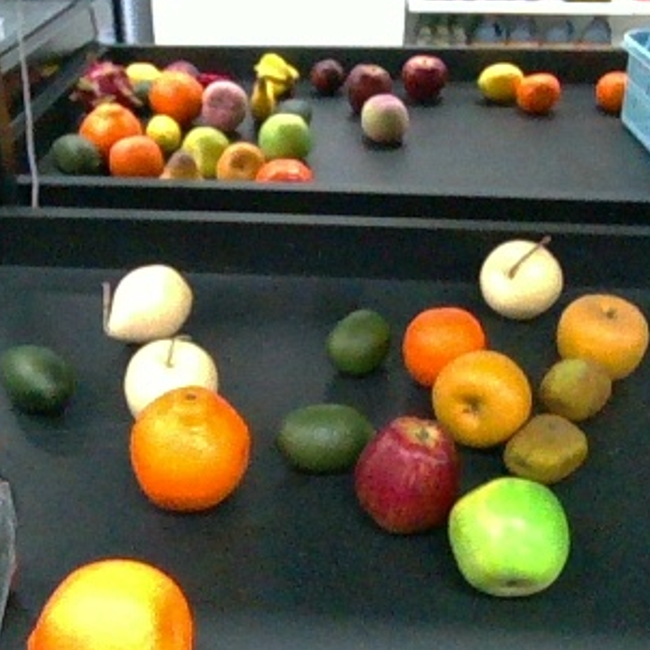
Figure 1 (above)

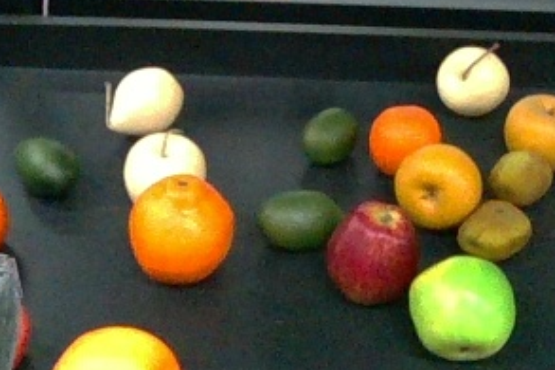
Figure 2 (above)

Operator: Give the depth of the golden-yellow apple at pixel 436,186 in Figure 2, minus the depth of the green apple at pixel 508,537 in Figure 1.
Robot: 15.0cm
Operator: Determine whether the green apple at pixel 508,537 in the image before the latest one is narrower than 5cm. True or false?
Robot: false
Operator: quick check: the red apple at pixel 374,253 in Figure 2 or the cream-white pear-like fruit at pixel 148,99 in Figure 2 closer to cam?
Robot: the red apple
